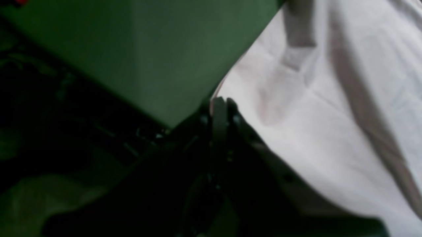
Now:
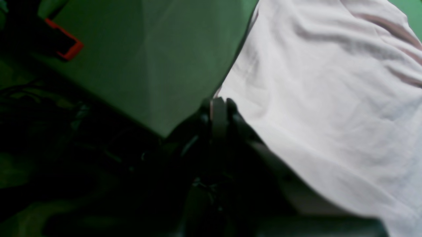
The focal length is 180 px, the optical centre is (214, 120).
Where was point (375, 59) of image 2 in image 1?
out of view
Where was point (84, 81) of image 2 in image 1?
[38, 35]
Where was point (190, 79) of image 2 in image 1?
[195, 39]
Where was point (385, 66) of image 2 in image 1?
out of view
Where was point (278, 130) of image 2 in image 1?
[308, 115]
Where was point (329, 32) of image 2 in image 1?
out of view
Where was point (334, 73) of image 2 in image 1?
[385, 42]
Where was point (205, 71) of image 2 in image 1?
[217, 28]
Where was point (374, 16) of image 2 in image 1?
out of view
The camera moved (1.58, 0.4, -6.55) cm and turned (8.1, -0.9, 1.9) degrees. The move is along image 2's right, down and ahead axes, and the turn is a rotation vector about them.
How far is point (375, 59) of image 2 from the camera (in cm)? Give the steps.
Match in image 1: out of view, so can't triangulate
Depth by eye ≈ 30.5 cm
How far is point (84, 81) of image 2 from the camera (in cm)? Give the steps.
Match in image 1: (38, 35)
Lens distortion: small
Without the rotation = (38, 35) rotated by (-8.1, 0.9, -1.9) degrees = (50, 71)
Disparity in x = 50 - 84 = -34 px
Pixels from centre = 50 - 214 = -164 px
Depth = (focal length * move right - pixels from centre * move ahead) / disparity = (180 * 1.58 - (-164) * (-6.55)) / (-34) = (284.4 - 1074.2) / (-34) = -789.8 / (-34) = 23.2 cm
